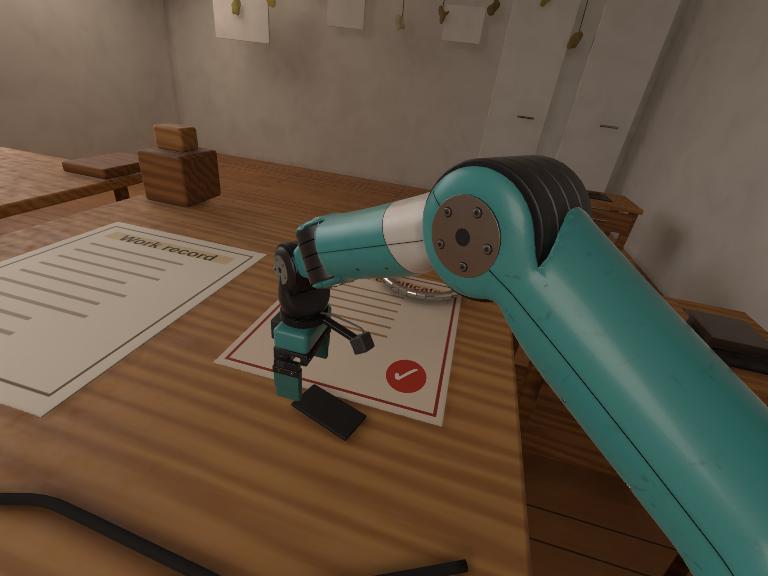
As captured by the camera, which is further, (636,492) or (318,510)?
(318,510)

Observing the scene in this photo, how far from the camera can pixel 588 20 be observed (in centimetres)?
435.6

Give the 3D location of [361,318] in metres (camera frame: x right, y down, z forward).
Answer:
(-0.063, 0.086, 1.043)

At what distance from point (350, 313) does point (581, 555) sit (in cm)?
121.8

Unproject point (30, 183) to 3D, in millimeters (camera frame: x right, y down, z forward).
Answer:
(-1549, -458, 1623)

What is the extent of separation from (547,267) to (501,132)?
5.12m

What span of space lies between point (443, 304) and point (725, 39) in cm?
412.4

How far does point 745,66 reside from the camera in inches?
113.83

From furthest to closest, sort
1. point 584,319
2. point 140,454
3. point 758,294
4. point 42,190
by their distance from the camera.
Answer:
point 758,294
point 42,190
point 140,454
point 584,319

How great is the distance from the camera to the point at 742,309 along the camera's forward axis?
7.857 ft

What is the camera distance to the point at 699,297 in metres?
2.83

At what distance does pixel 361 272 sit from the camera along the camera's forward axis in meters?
0.37

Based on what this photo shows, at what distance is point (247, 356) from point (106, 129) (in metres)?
5.90

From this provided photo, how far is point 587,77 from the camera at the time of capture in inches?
167.55

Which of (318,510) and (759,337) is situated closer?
(318,510)

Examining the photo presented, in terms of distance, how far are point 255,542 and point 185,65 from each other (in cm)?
713.4

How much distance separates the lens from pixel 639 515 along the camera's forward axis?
1.48 metres

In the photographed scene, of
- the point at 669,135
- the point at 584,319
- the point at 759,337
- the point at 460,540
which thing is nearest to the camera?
the point at 584,319

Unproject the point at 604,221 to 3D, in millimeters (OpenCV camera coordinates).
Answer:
(1889, -570, 3175)

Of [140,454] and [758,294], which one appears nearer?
[140,454]

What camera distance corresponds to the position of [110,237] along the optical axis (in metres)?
1.31

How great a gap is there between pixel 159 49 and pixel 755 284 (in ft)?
24.48

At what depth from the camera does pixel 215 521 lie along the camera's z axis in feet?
1.80
